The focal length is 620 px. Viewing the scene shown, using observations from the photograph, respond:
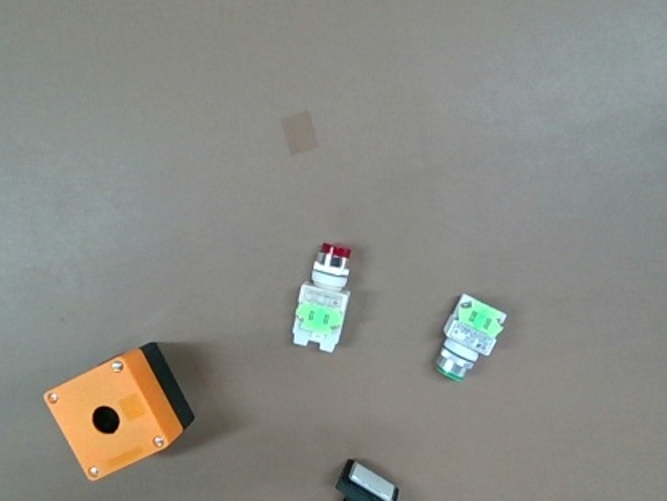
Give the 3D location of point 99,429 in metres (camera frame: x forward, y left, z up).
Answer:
(0.465, 0.177, -0.136)

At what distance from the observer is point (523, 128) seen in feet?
1.580

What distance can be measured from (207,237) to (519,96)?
269 mm

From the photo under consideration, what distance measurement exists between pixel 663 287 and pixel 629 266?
32mm

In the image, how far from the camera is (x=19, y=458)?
53.7 cm

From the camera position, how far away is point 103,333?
523 millimetres

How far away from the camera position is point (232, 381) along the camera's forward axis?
514 mm

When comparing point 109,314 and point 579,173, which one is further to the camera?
point 109,314

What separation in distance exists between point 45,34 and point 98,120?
0.256 ft

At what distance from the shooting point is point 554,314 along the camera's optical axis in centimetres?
48.5

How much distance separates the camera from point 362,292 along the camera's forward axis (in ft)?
1.640

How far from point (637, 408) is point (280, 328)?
29.8cm

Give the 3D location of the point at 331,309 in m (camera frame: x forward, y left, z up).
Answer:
(0.476, 0.001, -0.046)

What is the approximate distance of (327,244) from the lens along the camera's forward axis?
1.589ft

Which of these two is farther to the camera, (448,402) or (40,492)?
(40,492)

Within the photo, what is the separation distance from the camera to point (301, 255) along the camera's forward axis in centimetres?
50.3

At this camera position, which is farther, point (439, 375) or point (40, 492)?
point (40, 492)

